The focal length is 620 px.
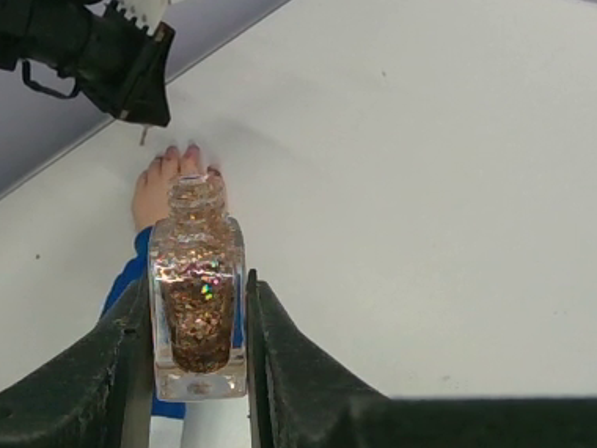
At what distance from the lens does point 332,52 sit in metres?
0.733

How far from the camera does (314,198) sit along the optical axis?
57.8cm

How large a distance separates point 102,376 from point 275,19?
78.2 centimetres

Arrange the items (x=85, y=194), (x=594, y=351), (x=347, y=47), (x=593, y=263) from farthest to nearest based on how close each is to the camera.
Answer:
1. (x=347, y=47)
2. (x=85, y=194)
3. (x=593, y=263)
4. (x=594, y=351)

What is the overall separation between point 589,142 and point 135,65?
40.4 cm

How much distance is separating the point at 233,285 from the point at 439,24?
0.670 m

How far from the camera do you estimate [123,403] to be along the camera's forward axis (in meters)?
0.091

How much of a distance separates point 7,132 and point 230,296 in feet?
2.251

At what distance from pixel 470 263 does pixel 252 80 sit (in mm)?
358

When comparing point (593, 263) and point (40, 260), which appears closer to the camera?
point (593, 263)

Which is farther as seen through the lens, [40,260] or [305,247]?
[40,260]

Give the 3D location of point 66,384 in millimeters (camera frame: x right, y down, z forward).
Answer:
(-33, 23, 84)

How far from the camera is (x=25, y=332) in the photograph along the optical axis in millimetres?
537

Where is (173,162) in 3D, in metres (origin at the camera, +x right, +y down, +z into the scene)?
(-0.125, -0.061, 0.605)

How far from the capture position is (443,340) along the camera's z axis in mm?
458

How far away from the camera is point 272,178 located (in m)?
0.607

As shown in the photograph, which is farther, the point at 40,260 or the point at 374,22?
the point at 374,22

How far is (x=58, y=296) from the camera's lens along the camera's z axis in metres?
0.557

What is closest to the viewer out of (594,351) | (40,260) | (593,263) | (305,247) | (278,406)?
(278,406)

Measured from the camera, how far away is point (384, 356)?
45.8 centimetres

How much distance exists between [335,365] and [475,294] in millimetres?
403

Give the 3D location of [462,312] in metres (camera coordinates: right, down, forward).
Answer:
(0.120, 0.065, 0.471)

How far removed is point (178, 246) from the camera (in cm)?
12.3
